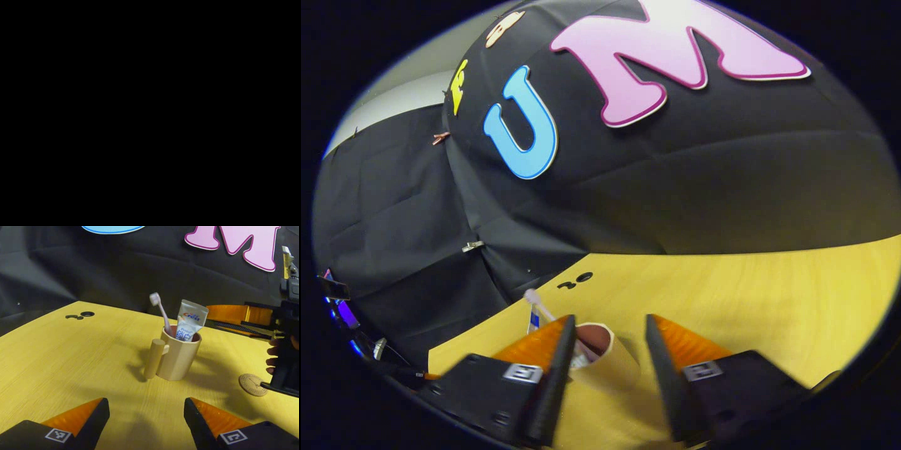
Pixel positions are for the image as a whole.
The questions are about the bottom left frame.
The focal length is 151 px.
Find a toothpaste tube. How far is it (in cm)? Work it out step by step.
Pixel: (190, 321)
Edge pixels: (177, 318), (203, 325)
Span in the image = √((203 - 177)² + (325 - 318)²) = 27 px
True span ≈ 4.5 cm
Depth = focal length · true span / span in the image = 151 · 4.5 / 27 = 25.2 cm
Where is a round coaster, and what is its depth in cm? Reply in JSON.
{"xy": [252, 384], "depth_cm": 28.3}
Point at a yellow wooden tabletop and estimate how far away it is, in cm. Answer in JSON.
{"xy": [45, 364], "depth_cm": 25.4}
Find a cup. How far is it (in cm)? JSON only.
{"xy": [177, 359], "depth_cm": 25.8}
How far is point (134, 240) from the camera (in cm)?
42.3
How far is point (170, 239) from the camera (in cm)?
40.5
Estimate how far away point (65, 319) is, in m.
0.453
